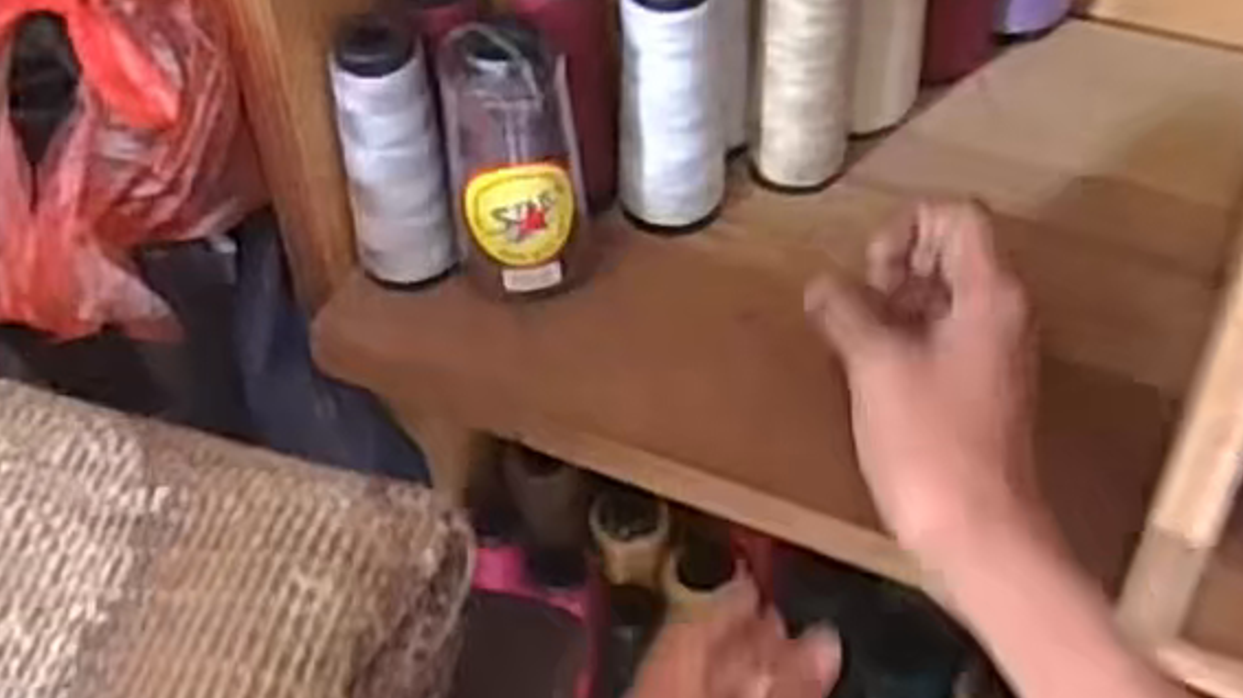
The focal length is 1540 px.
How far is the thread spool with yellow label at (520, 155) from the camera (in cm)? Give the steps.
Edges: (493, 14), (532, 296)
Actual size ≈ 10.8 cm
Size in the image = √((532 - 493)² + (296 - 14)²) = 285 px
Depth = focal length × actual size / size in the image = 1540 × 10.8 / 285 = 58.4 cm
